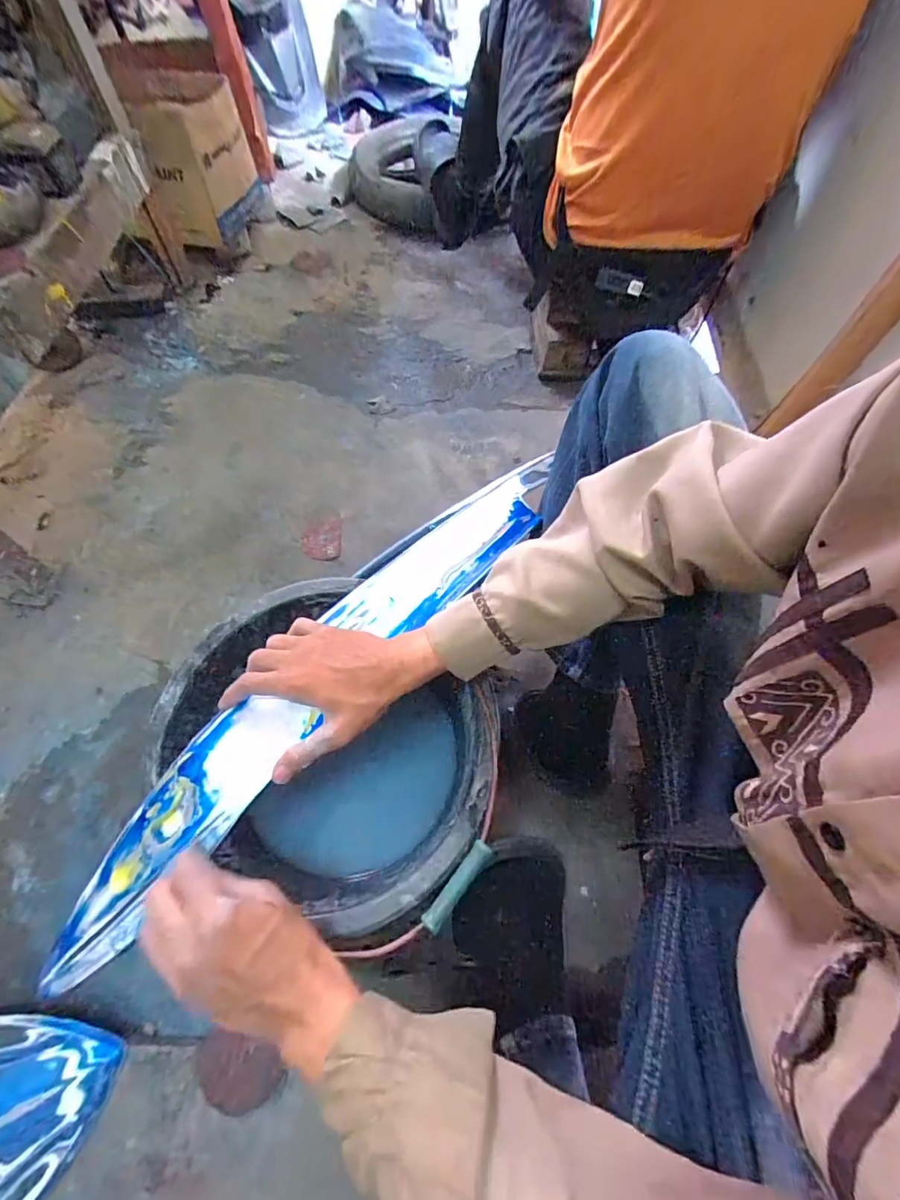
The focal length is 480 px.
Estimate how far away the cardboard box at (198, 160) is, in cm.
109.0
